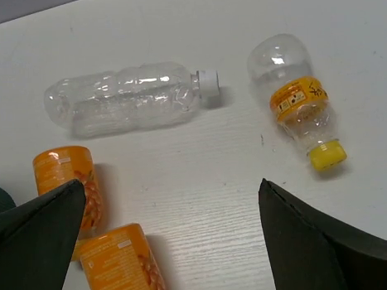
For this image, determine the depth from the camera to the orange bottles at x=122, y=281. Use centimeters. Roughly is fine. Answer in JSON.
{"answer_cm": 27}
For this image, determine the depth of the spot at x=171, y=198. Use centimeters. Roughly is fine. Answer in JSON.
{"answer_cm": 36}
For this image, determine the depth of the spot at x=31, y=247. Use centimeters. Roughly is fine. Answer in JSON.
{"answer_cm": 10}
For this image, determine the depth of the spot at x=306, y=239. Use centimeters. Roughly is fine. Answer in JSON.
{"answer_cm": 9}
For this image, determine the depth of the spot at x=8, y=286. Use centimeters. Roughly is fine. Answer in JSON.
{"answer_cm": 8}
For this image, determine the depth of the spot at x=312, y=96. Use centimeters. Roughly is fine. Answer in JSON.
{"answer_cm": 32}
